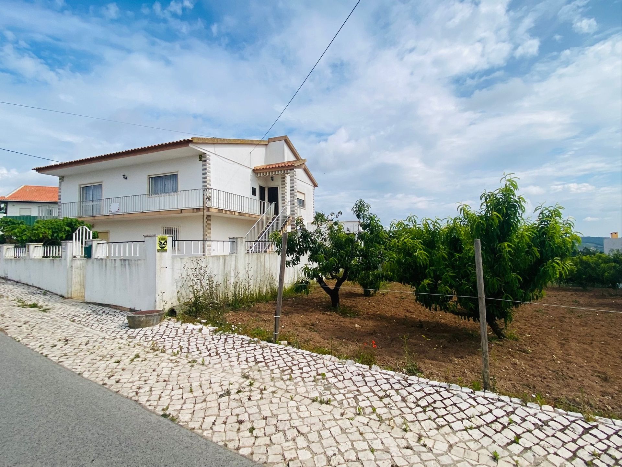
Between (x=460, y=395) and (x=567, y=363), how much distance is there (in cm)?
210

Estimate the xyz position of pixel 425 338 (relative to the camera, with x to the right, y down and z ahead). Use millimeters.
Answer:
(2034, 1863, 5590)

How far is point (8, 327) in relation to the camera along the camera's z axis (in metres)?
6.86

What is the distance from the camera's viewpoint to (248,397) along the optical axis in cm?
365

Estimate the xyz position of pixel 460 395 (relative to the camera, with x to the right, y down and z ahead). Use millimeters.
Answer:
(1689, 1834, 3547)

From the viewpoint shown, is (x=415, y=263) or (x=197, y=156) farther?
(x=197, y=156)

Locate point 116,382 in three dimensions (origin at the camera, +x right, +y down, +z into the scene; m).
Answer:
(-2.57, 1.96, 4.13)

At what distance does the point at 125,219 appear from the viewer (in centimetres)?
1652

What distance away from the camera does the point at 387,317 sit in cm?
738

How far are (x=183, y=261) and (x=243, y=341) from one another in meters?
3.16

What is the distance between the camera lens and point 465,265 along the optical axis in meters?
5.50

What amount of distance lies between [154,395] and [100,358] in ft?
6.30

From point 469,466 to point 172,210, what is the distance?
14318mm

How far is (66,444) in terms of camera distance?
2.79m

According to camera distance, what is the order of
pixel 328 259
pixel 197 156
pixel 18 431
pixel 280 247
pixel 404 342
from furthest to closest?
pixel 197 156
pixel 280 247
pixel 328 259
pixel 404 342
pixel 18 431

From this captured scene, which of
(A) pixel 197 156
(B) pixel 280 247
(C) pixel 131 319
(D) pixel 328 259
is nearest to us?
(C) pixel 131 319

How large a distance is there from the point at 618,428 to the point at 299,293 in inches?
271

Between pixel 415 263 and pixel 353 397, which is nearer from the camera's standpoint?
pixel 353 397

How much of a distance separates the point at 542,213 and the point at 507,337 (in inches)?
88.4

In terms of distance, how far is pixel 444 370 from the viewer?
4184 mm

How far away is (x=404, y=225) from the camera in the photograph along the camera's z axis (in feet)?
21.6

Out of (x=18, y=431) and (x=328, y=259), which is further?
(x=328, y=259)

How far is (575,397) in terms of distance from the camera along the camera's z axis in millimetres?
3500
